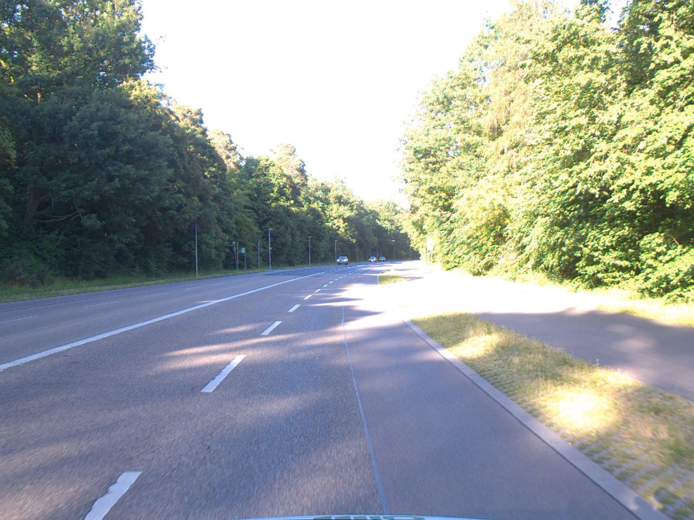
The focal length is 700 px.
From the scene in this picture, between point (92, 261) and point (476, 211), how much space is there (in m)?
22.9

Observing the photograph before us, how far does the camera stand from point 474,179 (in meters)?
49.8

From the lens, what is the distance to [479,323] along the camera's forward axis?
15.7 meters

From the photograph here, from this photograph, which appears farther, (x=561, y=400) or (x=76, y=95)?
(x=76, y=95)

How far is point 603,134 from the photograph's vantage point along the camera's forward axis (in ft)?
67.1

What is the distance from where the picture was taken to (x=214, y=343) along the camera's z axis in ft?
40.3

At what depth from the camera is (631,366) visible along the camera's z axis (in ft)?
32.4

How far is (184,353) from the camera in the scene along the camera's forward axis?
10980 millimetres

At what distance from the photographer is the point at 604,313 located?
18.7 metres

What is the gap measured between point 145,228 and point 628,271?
3785 cm

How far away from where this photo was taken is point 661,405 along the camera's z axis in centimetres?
698

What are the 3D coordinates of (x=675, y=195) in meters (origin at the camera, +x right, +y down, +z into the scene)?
(8.03, -1.50, 17.28)

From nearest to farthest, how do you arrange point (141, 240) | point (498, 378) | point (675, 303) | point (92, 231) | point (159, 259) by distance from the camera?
point (498, 378) < point (675, 303) < point (92, 231) < point (141, 240) < point (159, 259)

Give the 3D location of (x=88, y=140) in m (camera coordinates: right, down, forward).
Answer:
(-12.96, -5.74, 34.85)

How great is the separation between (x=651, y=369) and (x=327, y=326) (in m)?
7.66

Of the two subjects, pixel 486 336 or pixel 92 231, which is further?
pixel 92 231

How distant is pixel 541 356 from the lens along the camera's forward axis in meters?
10.6

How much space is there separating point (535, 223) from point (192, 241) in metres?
36.8

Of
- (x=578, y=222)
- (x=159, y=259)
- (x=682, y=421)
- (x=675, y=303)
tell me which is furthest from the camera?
(x=159, y=259)

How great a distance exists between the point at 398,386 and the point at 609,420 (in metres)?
2.56

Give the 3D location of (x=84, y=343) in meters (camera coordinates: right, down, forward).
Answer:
(-4.60, 1.40, 12.22)

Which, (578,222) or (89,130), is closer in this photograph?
(578,222)

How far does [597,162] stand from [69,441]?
54.9 feet
